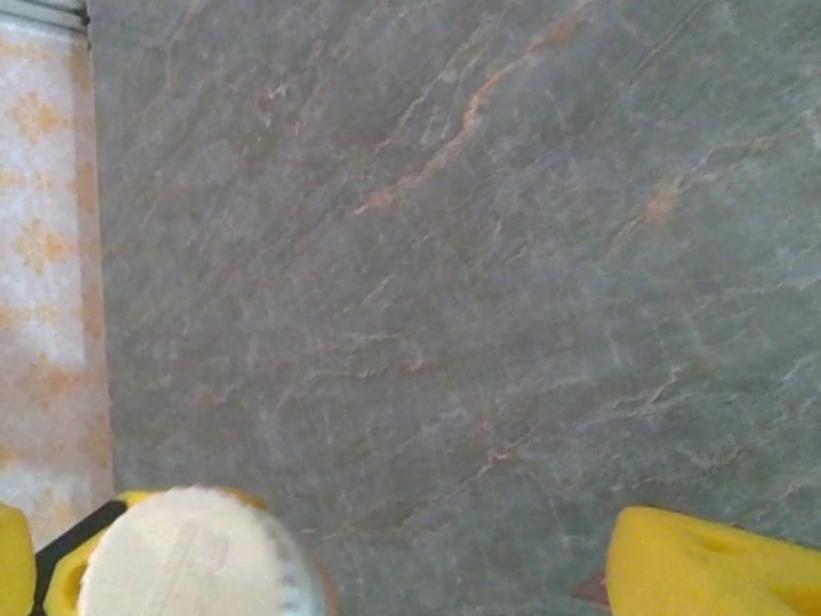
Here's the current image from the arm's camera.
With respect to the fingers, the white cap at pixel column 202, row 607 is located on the left.
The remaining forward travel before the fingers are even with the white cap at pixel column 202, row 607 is 2.2 centimeters.
